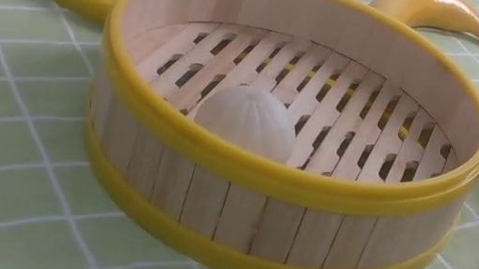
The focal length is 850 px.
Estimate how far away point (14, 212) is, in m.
0.386
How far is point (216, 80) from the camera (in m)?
0.492
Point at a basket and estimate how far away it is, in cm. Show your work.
Pixel: (329, 224)
Endpoints: (103, 59), (460, 207)
Size in the image = sqrt((460 - 103)**2 + (207 - 59)**2) = 386 px
Real size ~ 18.8 cm
Distance = focal length * real size / size in the image = 850 * 18.8 / 386 = 41.4 cm
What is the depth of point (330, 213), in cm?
37.9
